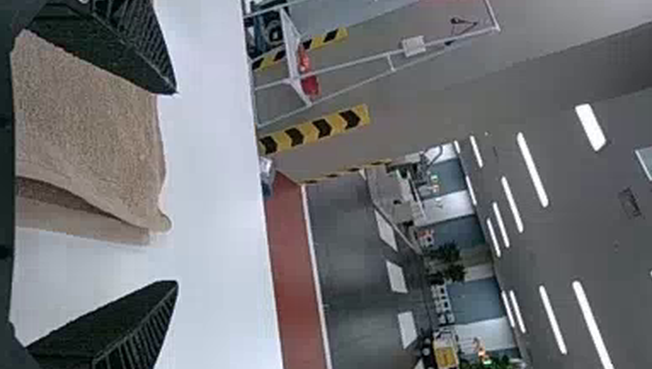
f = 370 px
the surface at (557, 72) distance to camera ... 2.13 meters
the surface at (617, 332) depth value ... 4.41 meters
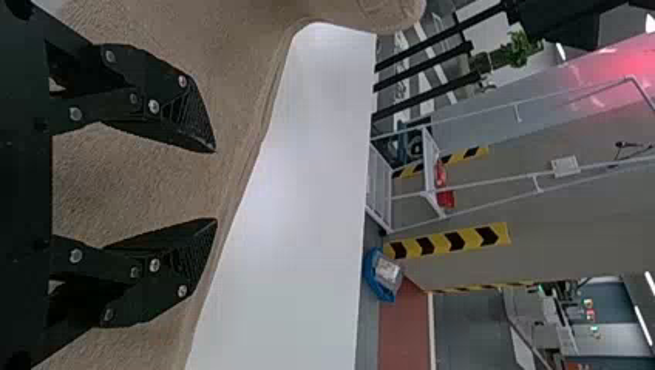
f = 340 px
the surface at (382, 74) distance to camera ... 3.31 meters
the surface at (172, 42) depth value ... 0.28 meters
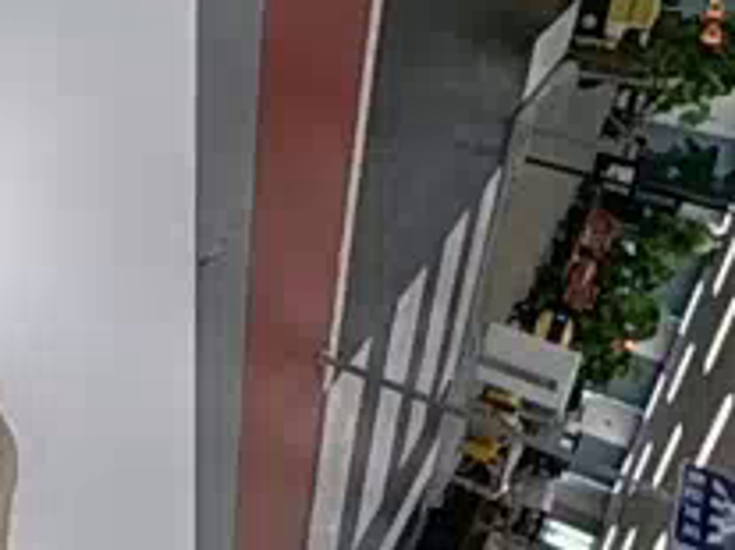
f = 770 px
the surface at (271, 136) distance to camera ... 2.47 meters
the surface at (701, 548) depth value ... 2.98 meters
